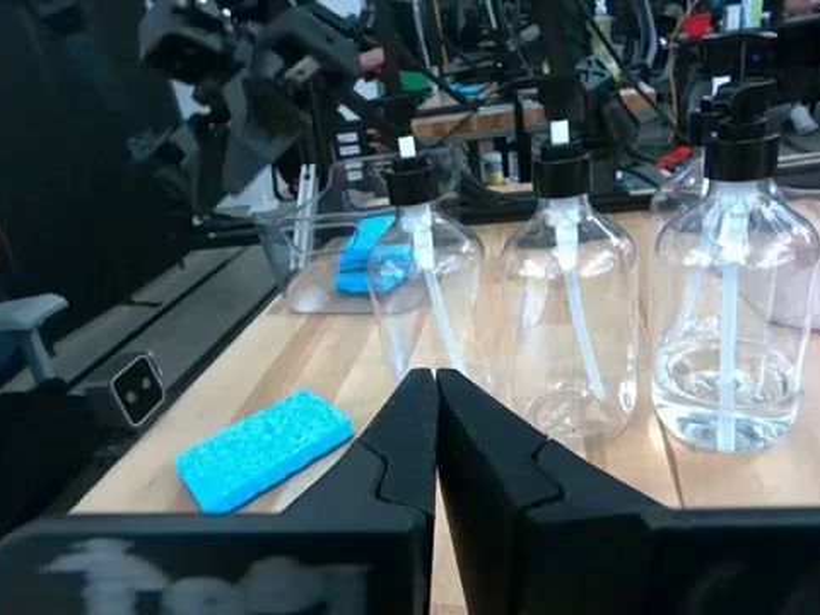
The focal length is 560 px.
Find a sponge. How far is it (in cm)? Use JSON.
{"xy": [270, 445], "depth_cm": 35.5}
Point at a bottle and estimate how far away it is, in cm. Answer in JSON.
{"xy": [738, 248], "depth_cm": 25.8}
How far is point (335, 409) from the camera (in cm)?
37.6
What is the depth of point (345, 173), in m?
0.73
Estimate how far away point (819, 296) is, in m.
0.42
